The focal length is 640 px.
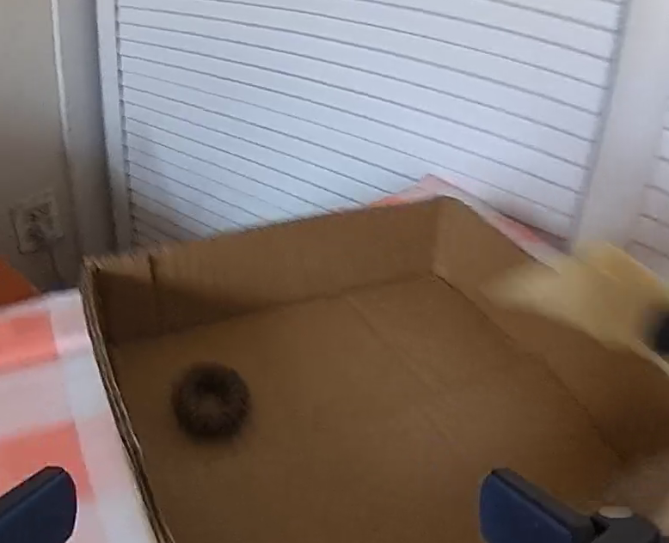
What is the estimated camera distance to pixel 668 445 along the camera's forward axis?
0.948 feet

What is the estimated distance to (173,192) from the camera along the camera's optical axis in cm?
92.7

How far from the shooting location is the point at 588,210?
50.2cm

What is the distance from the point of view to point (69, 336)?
1.272 ft

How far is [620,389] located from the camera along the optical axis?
32.2 cm

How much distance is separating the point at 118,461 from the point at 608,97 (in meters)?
0.436

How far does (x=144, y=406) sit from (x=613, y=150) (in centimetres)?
39.1

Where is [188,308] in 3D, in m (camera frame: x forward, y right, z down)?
(0.380, -0.088, 0.022)

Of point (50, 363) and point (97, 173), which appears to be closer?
point (50, 363)

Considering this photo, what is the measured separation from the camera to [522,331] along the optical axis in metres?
0.392

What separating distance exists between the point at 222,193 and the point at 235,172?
49 mm

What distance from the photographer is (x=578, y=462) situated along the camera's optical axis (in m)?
0.314

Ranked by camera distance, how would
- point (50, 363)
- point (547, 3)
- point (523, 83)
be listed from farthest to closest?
point (523, 83)
point (547, 3)
point (50, 363)

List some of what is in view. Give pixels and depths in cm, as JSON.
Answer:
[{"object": "open cardboard box", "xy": [501, 253], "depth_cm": 40.3}, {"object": "brown hair scrunchie", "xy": [211, 400], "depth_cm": 32.1}]

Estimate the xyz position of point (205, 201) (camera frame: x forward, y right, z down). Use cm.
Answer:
(88.9, -18.0, -10.0)

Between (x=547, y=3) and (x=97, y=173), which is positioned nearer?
(x=547, y=3)

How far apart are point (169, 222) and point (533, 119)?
601mm

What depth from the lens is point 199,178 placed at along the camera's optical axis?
879 mm
